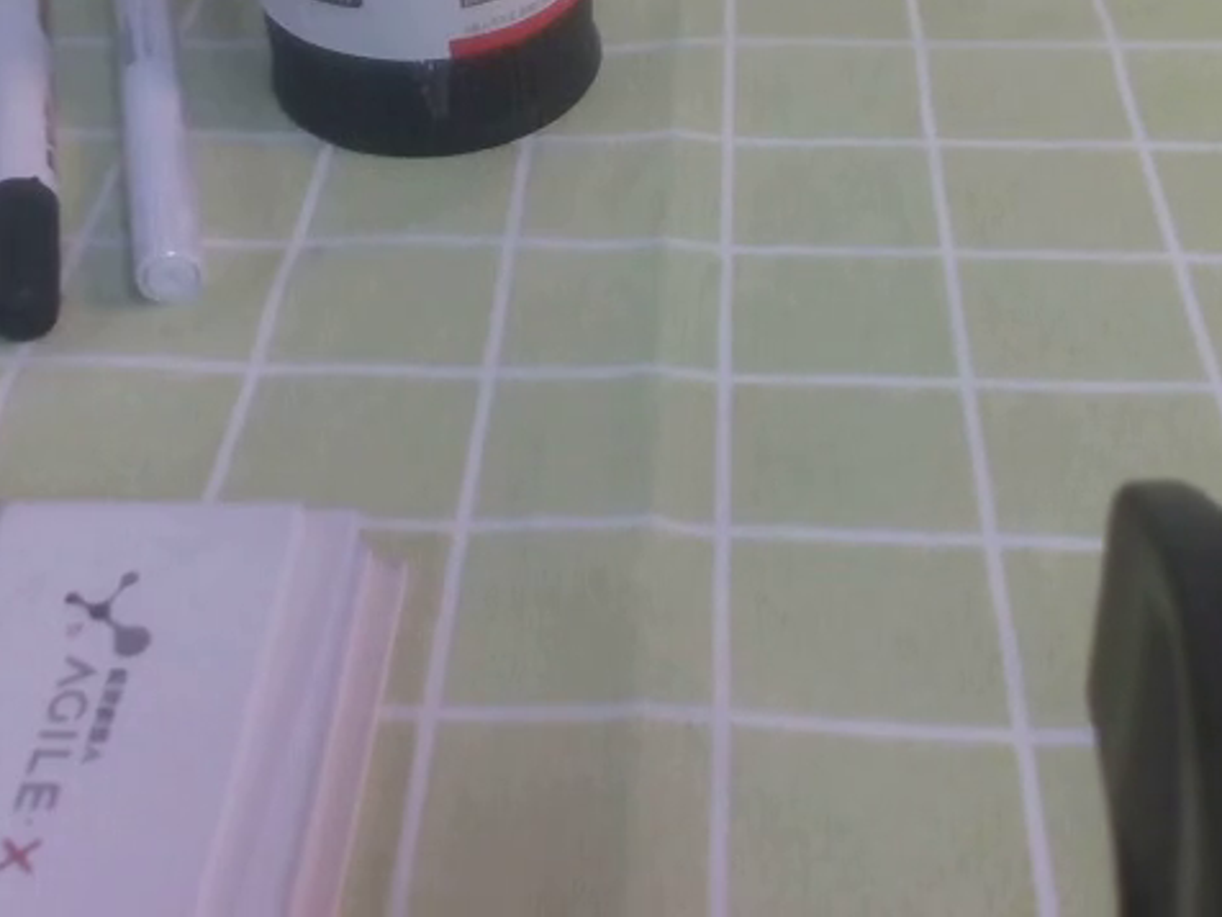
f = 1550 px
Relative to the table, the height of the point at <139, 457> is 0.0 cm.
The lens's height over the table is 21.9 cm.
